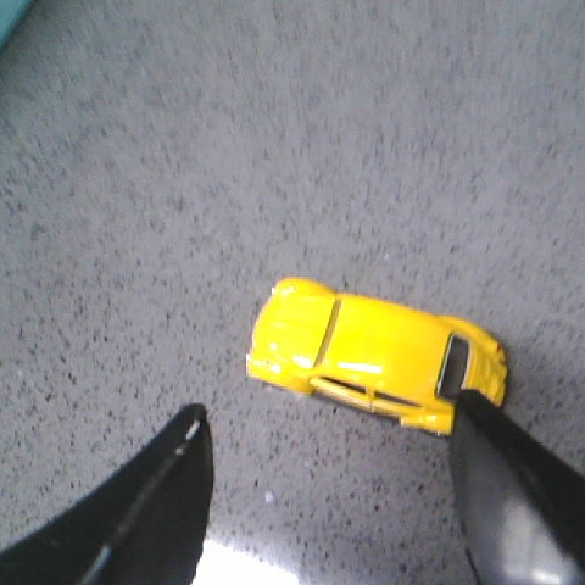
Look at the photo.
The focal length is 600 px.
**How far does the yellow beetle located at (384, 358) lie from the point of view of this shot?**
8.7 inches.

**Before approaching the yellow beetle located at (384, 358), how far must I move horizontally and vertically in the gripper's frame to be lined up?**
Go 0.7 inches to the right and 1.4 inches down.

